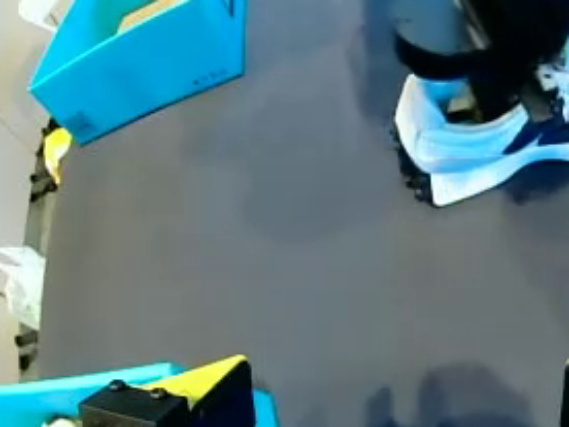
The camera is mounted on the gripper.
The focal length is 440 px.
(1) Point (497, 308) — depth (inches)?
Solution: 12.6 in
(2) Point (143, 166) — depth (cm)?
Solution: 56.9 cm
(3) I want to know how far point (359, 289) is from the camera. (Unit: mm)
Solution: 376 mm
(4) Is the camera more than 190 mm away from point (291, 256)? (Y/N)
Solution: Y
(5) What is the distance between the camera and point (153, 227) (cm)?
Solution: 50.6 cm
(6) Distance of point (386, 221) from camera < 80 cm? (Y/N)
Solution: Y
